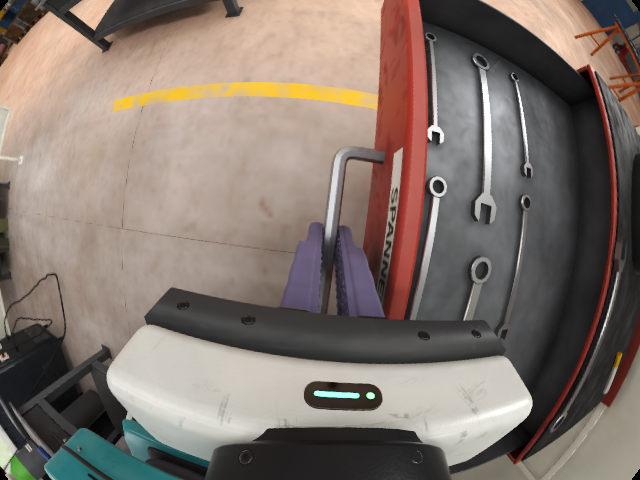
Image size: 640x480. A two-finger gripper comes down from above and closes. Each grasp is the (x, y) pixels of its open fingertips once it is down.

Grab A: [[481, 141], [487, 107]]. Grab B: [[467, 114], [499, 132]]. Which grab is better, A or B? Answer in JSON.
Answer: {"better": "B", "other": "too_narrow"}

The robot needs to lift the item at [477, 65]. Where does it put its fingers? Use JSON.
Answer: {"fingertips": [[470, 116], [497, 136]]}

